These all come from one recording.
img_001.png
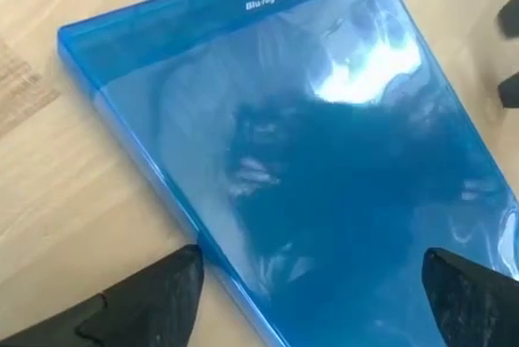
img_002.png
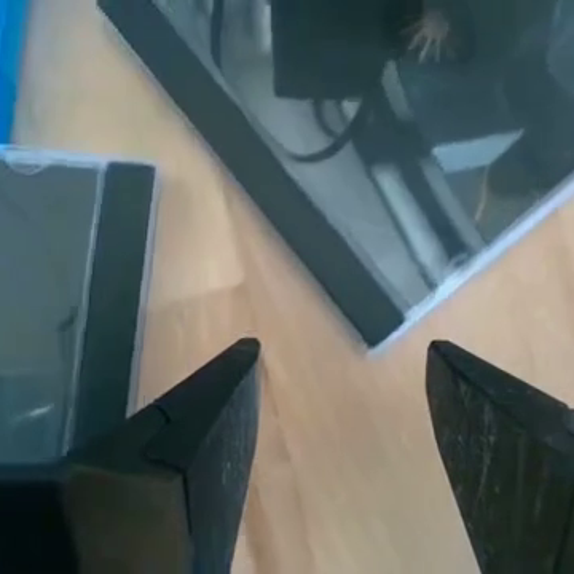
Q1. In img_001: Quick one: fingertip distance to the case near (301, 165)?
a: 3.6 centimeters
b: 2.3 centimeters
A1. a: 3.6 centimeters

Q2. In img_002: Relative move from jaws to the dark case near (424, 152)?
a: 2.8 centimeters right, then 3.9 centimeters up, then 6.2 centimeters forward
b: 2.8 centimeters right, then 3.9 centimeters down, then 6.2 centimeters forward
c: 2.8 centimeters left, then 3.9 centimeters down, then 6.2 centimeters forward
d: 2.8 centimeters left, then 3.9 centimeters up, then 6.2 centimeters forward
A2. a: 2.8 centimeters right, then 3.9 centimeters up, then 6.2 centimeters forward

